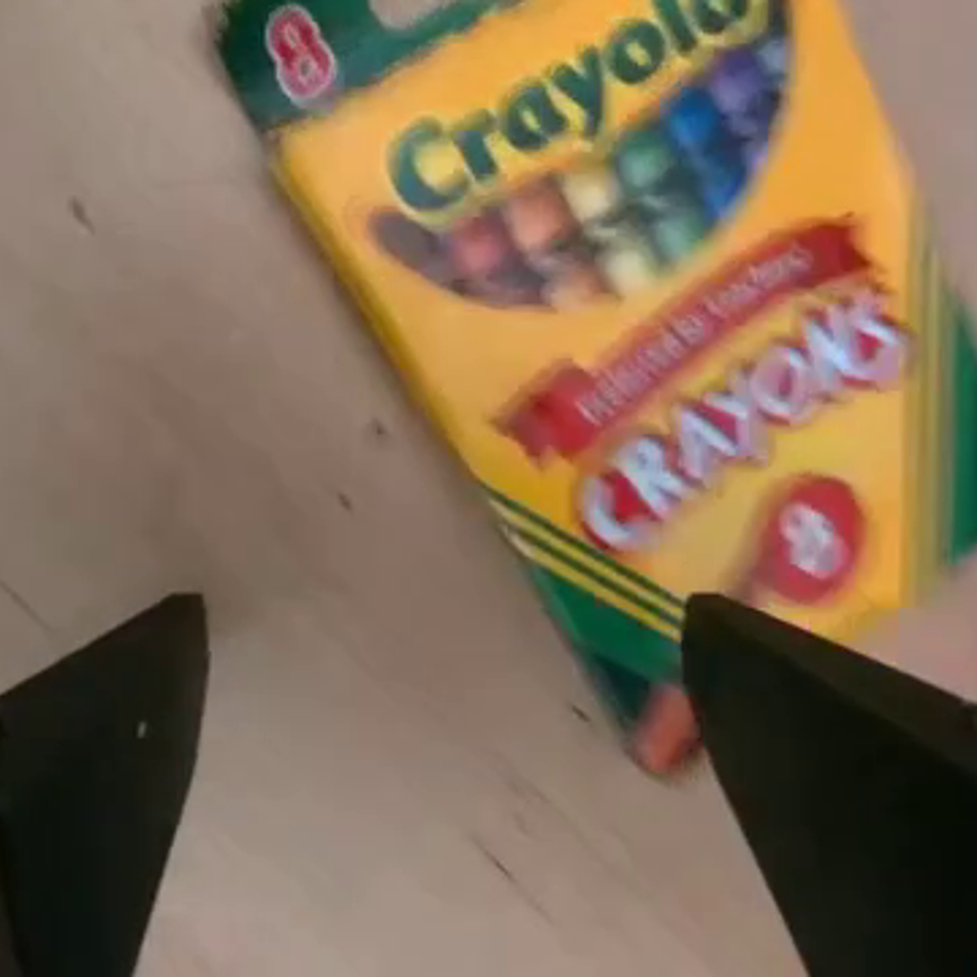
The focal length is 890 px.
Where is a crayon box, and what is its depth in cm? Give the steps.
Pixel: (636, 313)
Opposite edges: (419, 404), (883, 118)
Apparent size = √((883 − 419)² + (404 − 118)²) = 545 px
Actual size ≈ 7.6 cm
Depth = focal length × actual size ÷ apparent size = 890 × 7.6 ÷ 545 = 12.4 cm
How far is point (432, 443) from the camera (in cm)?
11.7
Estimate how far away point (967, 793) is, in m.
0.063
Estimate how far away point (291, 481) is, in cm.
11.4
